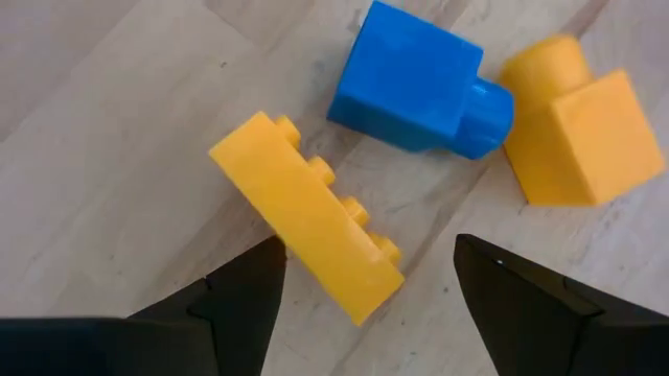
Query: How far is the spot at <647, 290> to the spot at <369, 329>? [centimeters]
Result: 12.1cm
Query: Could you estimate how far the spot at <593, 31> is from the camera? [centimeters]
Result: 14.4cm
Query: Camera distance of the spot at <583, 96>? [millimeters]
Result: 107mm
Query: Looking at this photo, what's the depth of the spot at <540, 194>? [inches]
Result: 5.0in
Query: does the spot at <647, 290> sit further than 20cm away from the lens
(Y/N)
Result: N
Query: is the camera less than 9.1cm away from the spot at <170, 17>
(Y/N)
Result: N
